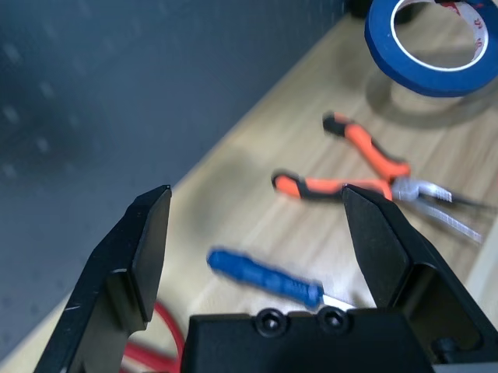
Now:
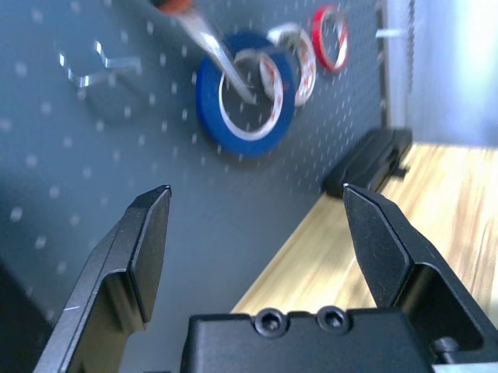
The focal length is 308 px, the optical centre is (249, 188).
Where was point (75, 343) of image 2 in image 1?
on the gripper
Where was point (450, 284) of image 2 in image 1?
on the gripper
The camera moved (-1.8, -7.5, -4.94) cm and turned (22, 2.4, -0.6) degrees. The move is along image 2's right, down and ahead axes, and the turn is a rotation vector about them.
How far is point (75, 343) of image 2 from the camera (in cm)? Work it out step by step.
Match in image 1: it moves with the camera, so can't triangulate
Depth by eye ~ 6.1 cm
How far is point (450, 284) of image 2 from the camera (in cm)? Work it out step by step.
Match in image 1: it moves with the camera, so can't triangulate
Depth by eye ~ 7.5 cm
